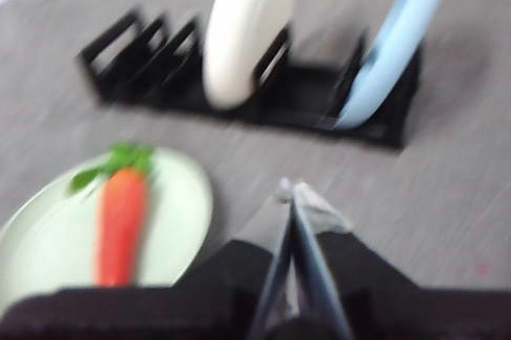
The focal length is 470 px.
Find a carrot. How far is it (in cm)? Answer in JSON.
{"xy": [123, 195], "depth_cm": 44.2}
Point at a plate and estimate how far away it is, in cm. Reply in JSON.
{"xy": [42, 252], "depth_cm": 44.6}
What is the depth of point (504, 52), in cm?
59.1
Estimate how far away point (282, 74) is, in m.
0.589
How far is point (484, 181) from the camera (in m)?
0.441
